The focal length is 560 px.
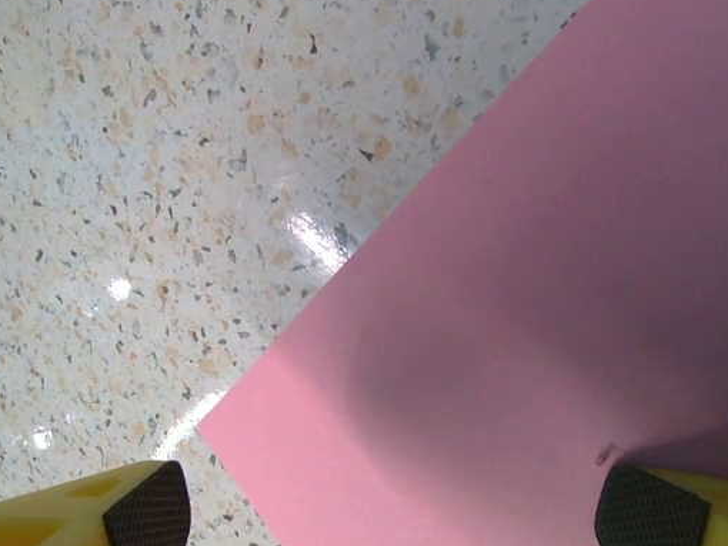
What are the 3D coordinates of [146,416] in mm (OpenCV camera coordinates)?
(-56, 37, 146)

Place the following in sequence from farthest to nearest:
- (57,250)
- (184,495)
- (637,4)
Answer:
(57,250) → (184,495) → (637,4)

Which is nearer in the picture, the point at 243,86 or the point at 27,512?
the point at 27,512

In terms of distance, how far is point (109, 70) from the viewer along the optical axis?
0.13 m

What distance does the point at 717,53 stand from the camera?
69 mm

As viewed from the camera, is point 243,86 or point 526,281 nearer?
point 526,281

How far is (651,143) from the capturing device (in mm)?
75

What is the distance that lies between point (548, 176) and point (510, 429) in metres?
0.04

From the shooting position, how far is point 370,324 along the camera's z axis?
10.5 cm

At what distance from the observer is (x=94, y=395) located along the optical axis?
0.509 ft

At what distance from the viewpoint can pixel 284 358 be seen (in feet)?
0.39

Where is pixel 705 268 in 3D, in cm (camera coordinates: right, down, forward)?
(4.8, -0.1, 7.5)

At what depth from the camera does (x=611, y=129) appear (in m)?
0.08

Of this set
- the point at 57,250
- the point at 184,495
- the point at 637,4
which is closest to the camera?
the point at 637,4

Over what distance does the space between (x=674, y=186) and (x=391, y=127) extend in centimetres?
4.5

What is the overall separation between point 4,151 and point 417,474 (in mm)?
135

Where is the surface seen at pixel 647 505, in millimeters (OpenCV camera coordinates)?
(43, 35, 80)

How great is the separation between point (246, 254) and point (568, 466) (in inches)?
2.90

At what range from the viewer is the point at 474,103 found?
0.09 m

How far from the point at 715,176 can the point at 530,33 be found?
1.30 inches

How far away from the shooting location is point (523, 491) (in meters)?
0.10

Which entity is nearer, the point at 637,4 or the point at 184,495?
the point at 637,4

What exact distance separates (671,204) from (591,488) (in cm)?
4.8
